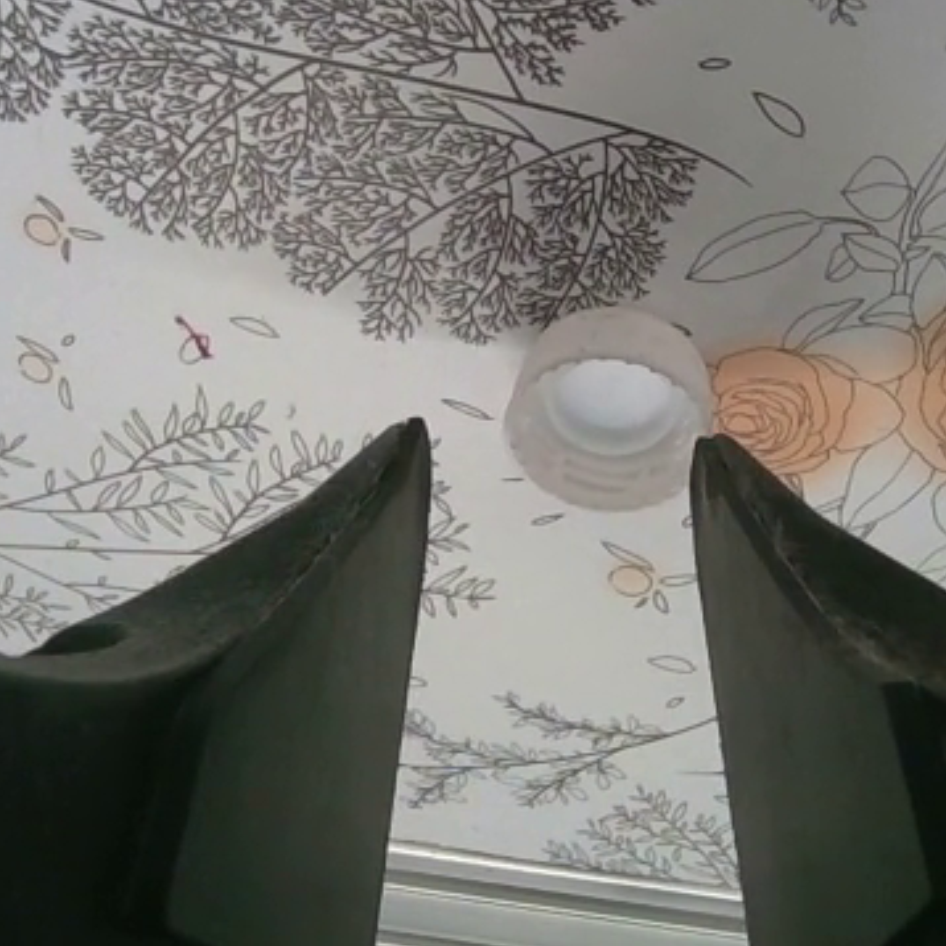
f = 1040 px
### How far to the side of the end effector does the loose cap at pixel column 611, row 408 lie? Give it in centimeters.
right by 0.8

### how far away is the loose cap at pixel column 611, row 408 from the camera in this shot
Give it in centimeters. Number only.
15.6

